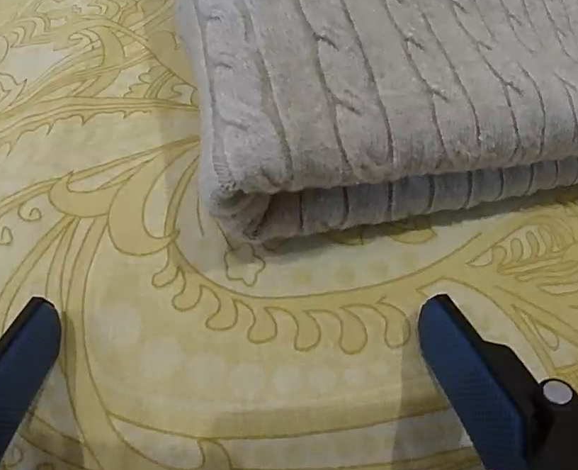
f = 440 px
### Can the camera see the yellow patterned bed cover right now?
yes

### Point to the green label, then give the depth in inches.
not in frame

